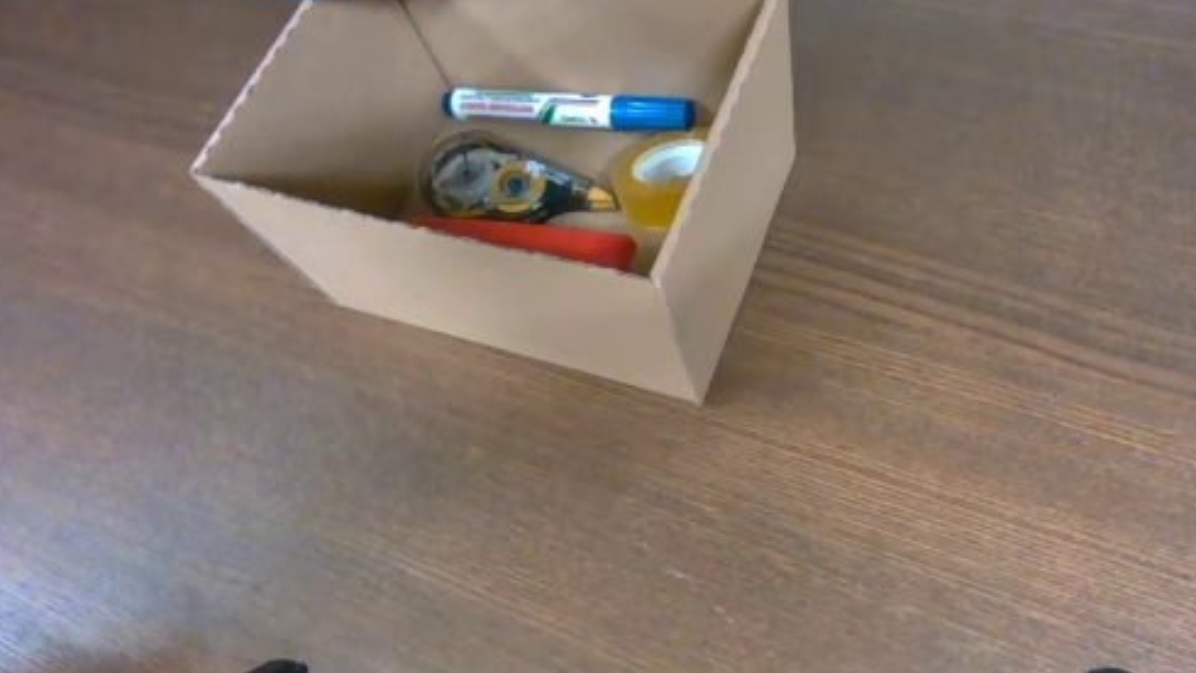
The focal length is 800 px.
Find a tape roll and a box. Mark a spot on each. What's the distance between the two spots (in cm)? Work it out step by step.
Tape roll: at (652, 169), depth: about 36.2 cm
Box: at (306, 167), depth: about 33.6 cm
Offset across the image: about 14.7 cm
Depth offset = 36.2 - 33.6 = 2.6 cm
Straight-line distance = sqrt(offset across the image^2 + depth offset^2) = sqrt(14.7^2 + 2.6^2) = 14.9 cm
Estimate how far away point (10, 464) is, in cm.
38.0
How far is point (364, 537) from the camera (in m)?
0.339
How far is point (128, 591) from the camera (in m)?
0.347
